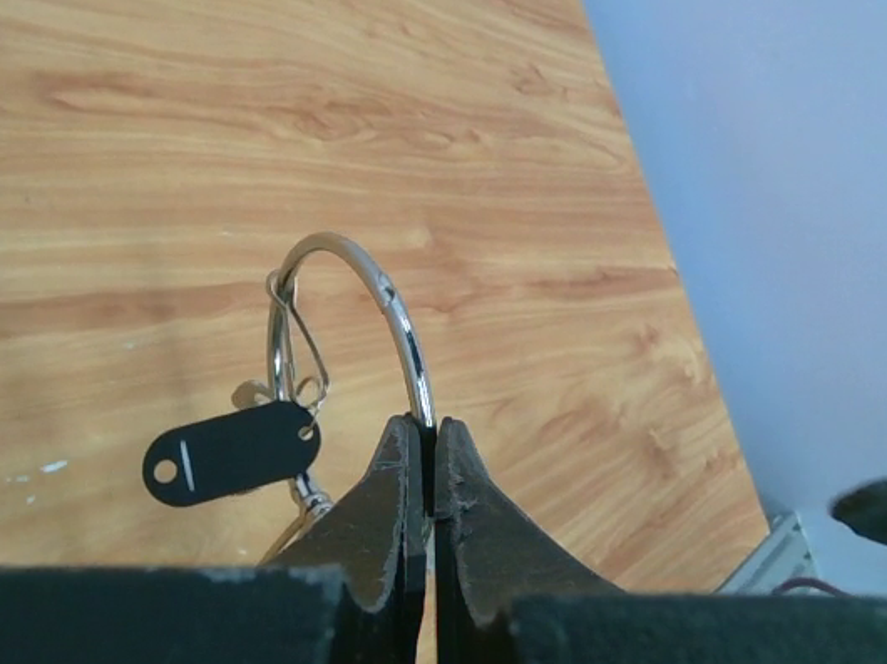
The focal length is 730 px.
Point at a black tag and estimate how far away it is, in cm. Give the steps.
Position in the image: (221, 457)
Edge pixels: (221, 417), (241, 490)
Span in the image = sqrt((241 - 221)**2 + (490 - 417)**2) = 76 px
Physical span ~ 2.0 cm
Depth = focal length * physical span / span in the image = 730 * 2.0 / 76 = 19.2 cm
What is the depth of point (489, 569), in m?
0.08
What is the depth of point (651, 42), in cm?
74.2
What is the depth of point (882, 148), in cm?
62.4
